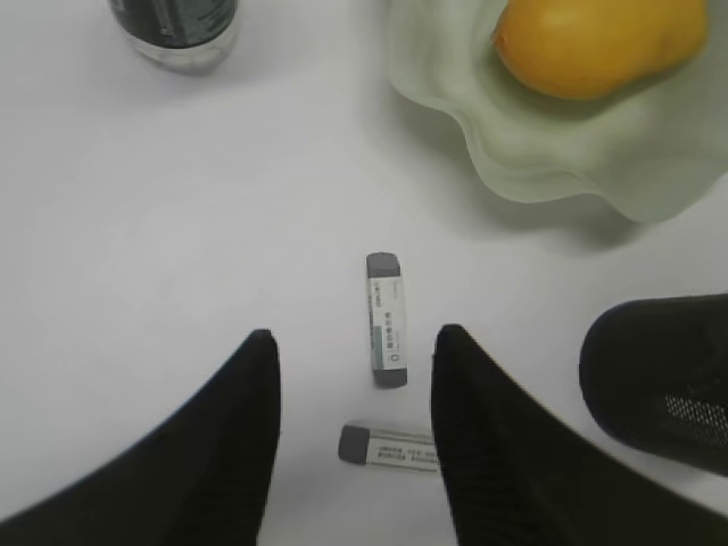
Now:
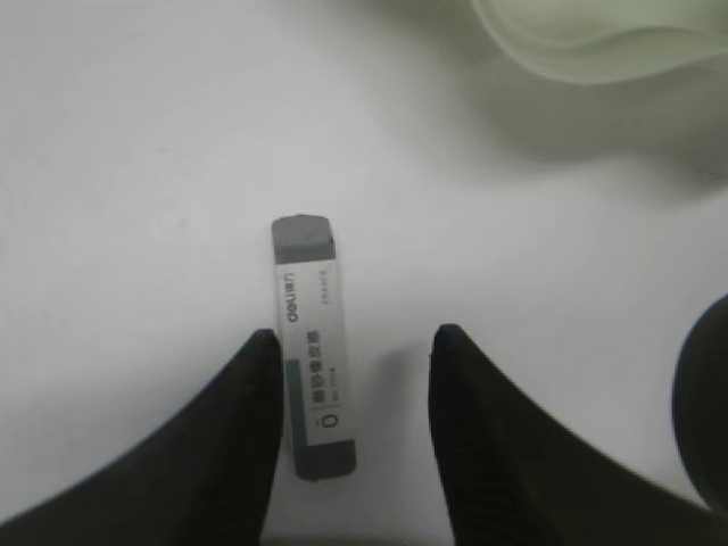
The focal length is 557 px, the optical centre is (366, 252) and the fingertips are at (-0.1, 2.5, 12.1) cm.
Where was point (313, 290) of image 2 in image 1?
[389, 291]
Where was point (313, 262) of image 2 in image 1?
[389, 277]
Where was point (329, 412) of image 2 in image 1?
[394, 353]
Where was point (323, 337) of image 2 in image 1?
[393, 315]
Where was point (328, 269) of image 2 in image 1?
[397, 281]
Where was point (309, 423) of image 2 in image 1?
[384, 358]
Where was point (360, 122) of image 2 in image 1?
[414, 206]
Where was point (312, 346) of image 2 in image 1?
[387, 319]
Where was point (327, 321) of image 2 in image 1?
[396, 307]
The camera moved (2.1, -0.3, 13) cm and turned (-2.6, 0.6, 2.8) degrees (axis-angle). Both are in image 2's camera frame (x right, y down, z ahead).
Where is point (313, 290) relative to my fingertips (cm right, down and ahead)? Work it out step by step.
Same point in image 1: (389, 291)
Lens distortion: small
With the camera's turn undone = (389, 291) rotated by (2.6, -0.6, -2.8) degrees = (384, 265)
Shift in x = 384 - 313 = 71 px
Pixels from centre = 384 - 366 = 18 px
Depth = (focal length × move right - pixels from centre × move ahead) / shift = (557 × 2.1 - 18 × 13) / 71 = (1169.7 - 234) / 71 = 935.7 / 71 = 13.2 cm
Right of the camera = (x - centre x) × depth / focal length = (313 - 366) × 13.2 / 557 = -1.3 cm
Down from the camera = (y - centre y) × depth / focal length = (290 - 252) × 13.2 / 557 = 0.9 cm
Offset = (right, down, depth) - fingertips = (-1.3, 0.9, 13.2) - (-0.1, 2.5, 12.1) = (-1.2, -1.6, 1.1) cm
Between the fingers? no
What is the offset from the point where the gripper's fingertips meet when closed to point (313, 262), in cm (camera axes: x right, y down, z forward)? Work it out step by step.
Same point in image 1: (389, 277)
Lens distortion: small
With the camera's turn undone = (389, 277) rotated by (2.6, -0.6, -2.8) degrees = (384, 251)
Shift in x = 384 - 313 = 71 px
Pixels from centre = 384 - 366 = 18 px
Depth = (focal length × move right - pixels from centre × move ahead) / shift = (557 × 2.1 - 18 × 13) / 71 = (1169.7 - 234) / 71 = 935.7 / 71 = 13.2 cm
Right of the camera = (x - centre x) × depth / focal length = (313 - 366) × 13.2 / 557 = -1.3 cm
Down from the camera = (y - centre y) × depth / focal length = (262 - 252) × 13.2 / 557 = 0.2 cm
Offset = (right, down, depth) - fingertips = (-1.3, 0.2, 13.2) - (-0.1, 2.5, 12.1) = (-1.2, -2.3, 1.1) cm
Between the fingers? no
